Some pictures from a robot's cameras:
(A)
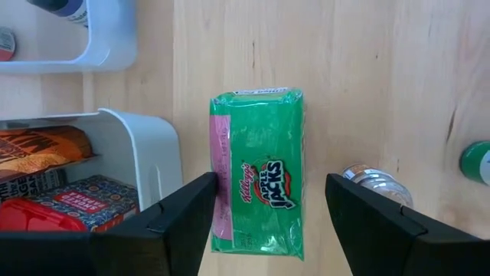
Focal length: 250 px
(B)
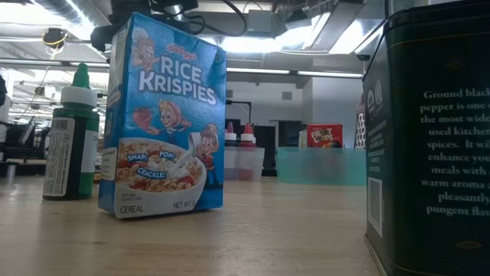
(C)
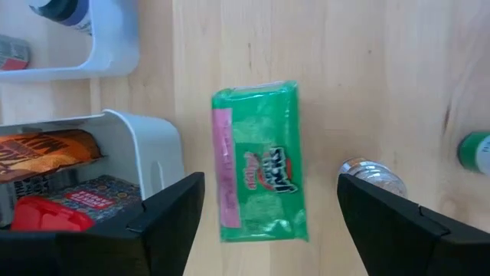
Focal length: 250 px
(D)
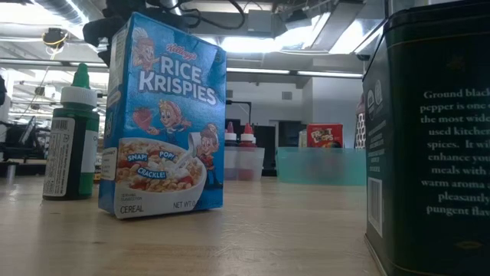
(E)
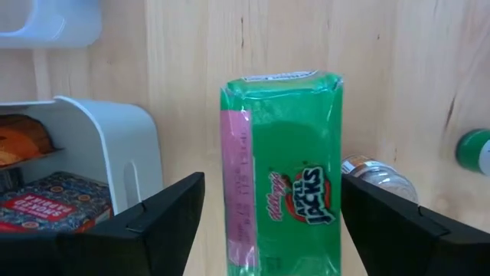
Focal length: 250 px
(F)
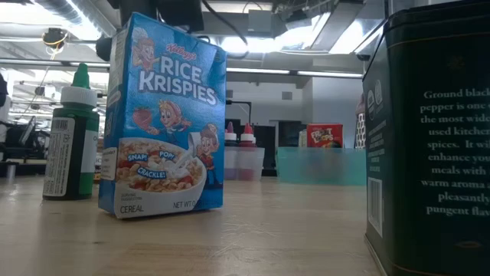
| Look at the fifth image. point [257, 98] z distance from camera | 8 cm |
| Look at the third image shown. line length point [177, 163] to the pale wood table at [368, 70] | 19 cm |
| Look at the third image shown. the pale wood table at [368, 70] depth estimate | 21 cm |
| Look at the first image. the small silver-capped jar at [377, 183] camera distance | 17 cm |
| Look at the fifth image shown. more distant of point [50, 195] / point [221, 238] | Point [221, 238] |
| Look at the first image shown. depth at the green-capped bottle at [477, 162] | 18 cm |
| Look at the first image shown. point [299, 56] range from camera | 21 cm |
